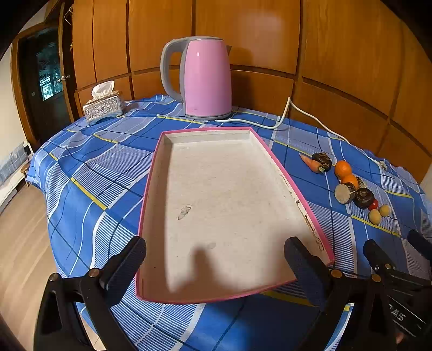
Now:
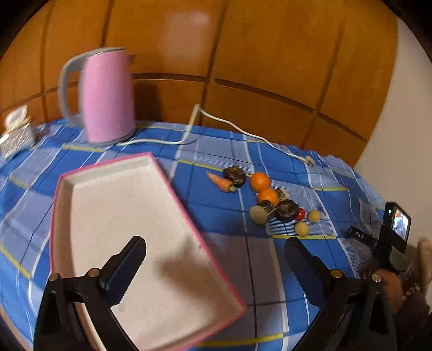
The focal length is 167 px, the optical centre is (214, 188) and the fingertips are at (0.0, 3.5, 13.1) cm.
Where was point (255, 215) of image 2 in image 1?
[339, 193]
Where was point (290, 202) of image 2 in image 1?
[368, 190]
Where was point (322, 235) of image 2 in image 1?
[389, 230]
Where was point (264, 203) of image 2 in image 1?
[348, 184]
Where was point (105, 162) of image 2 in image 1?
[209, 129]
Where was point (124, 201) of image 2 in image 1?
[226, 161]
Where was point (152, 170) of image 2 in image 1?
[253, 142]
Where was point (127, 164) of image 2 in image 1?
[229, 134]
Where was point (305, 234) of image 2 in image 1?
[377, 222]
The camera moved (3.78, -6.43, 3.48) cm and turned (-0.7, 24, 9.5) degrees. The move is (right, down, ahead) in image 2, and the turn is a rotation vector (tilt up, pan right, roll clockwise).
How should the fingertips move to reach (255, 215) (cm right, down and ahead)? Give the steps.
In image 1: (339, 193)
Lens distortion: too large to triangulate
Estimated depth ≈ 25.6 cm
Right of the camera ≈ 6.5 cm
Down from the camera ≈ 4.2 cm
Offset = (right, down, depth) - fingertips = (6.5, 4.2, 25.6) - (0.0, 3.5, 13.1) = (6.5, 0.7, 12.5) cm
If I closed now, would that point be between the fingertips? no
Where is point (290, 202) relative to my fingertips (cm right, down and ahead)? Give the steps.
In image 1: (368, 190)
Lens distortion: too large to triangulate
Estimated depth ≈ 27.6 cm
Right of the camera ≈ 13.8 cm
Down from the camera ≈ 2.5 cm
Offset = (right, down, depth) - fingertips = (13.8, 2.5, 27.6) - (0.0, 3.5, 13.1) = (13.8, -1.0, 14.5) cm
If I closed now, would that point be between the fingertips? no
